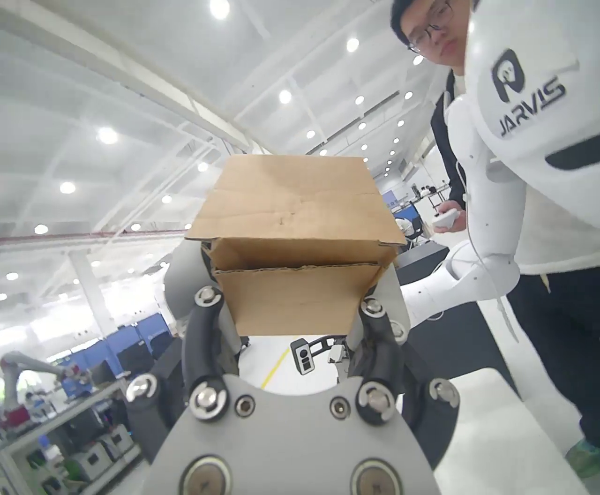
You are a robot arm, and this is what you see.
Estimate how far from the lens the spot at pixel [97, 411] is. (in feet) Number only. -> 8.7
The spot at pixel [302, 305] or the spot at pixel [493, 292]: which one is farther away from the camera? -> spot at pixel [493, 292]
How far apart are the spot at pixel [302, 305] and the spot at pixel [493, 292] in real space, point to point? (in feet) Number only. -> 1.6
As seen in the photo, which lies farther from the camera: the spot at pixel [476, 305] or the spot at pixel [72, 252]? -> spot at pixel [72, 252]
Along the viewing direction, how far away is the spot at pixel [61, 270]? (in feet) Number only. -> 16.9
